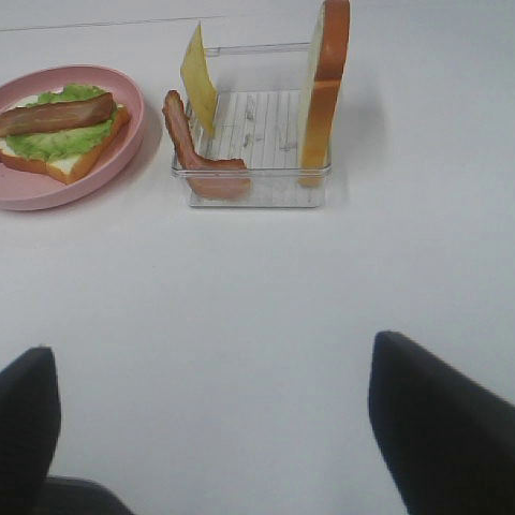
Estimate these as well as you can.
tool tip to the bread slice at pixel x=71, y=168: 424 mm
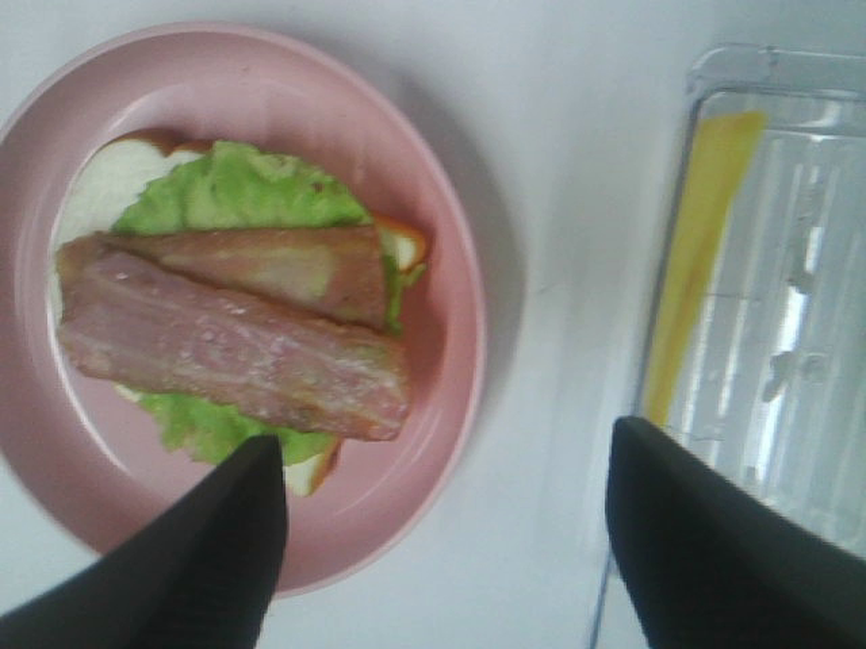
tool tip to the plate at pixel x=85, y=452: 224 mm
